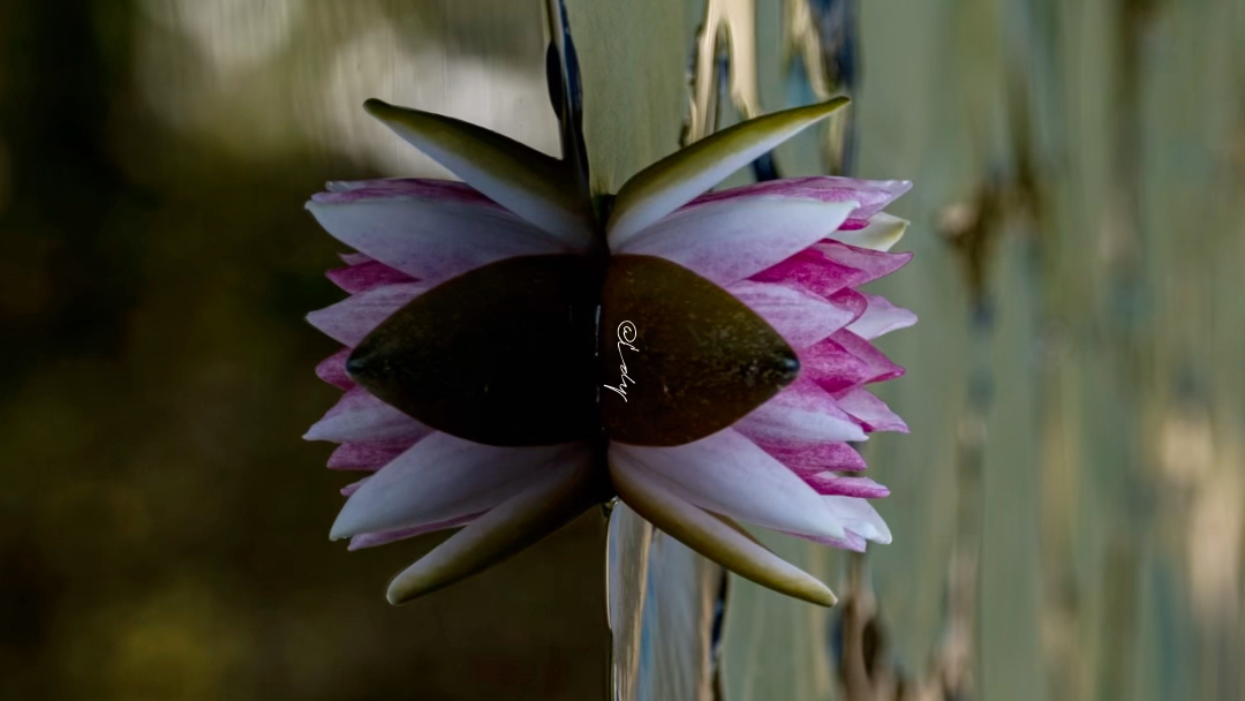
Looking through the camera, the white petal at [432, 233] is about 240 mm away.
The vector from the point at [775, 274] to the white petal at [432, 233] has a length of 61 mm.
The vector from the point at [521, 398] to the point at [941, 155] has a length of 82 mm.
